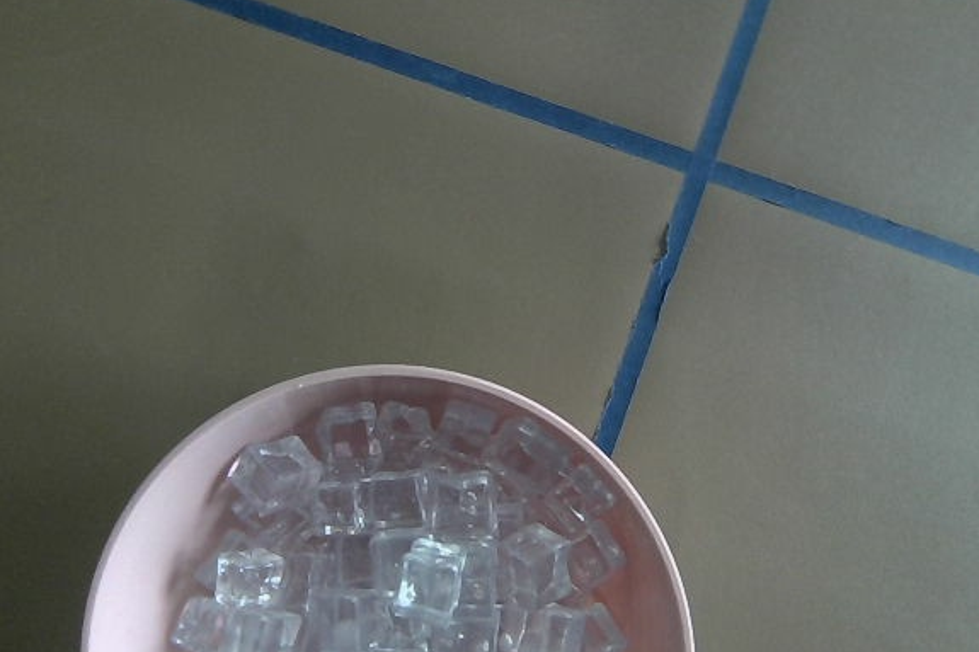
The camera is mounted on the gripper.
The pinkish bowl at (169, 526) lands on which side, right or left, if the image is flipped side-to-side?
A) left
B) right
B
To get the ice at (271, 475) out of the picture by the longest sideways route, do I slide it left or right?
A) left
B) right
B
